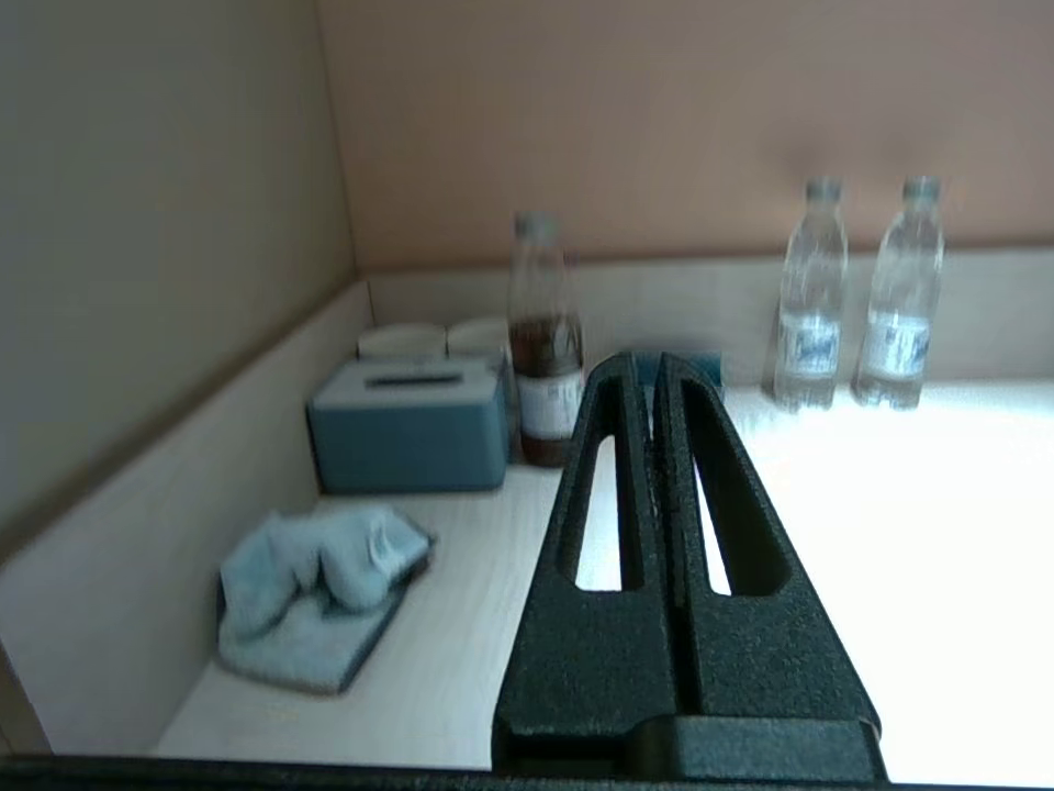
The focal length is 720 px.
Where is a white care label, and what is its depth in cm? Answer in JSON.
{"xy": [806, 331], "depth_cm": 71.8}
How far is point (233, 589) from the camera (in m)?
0.459
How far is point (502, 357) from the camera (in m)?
0.686
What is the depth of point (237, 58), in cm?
52.0
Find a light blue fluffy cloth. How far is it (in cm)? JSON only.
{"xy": [313, 572], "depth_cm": 46.4}
